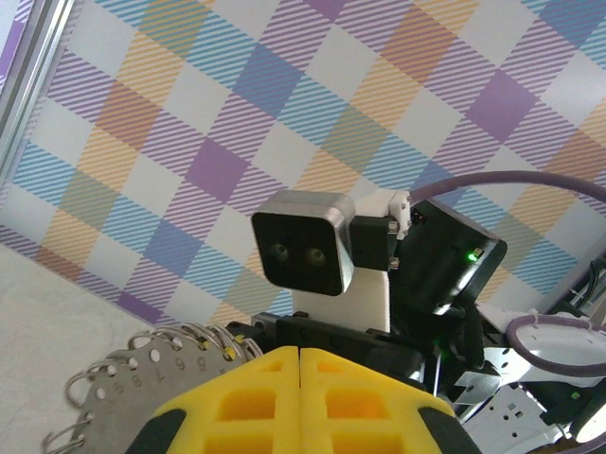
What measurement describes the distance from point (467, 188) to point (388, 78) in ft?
0.786

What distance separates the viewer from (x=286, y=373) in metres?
0.076

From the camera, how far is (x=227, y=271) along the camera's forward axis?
2.355 feet

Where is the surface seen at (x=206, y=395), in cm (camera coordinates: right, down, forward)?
(-1.7, 3.1, 6.8)

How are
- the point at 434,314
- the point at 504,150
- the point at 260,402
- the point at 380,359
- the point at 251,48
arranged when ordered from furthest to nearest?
the point at 504,150 → the point at 251,48 → the point at 434,314 → the point at 380,359 → the point at 260,402

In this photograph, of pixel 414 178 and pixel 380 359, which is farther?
pixel 414 178

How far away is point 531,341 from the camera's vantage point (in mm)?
313

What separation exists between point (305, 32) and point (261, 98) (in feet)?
0.408

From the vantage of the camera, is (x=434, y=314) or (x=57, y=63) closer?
(x=434, y=314)

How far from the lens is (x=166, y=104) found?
2.067ft

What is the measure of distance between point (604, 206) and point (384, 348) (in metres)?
0.729

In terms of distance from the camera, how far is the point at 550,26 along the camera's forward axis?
581 mm

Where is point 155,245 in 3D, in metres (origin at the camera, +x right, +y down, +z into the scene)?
(-0.270, 0.033, 0.705)

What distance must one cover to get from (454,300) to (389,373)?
10.7 centimetres

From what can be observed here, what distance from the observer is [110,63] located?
612mm

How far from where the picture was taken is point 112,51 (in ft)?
1.990

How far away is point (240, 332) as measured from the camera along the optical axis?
182mm
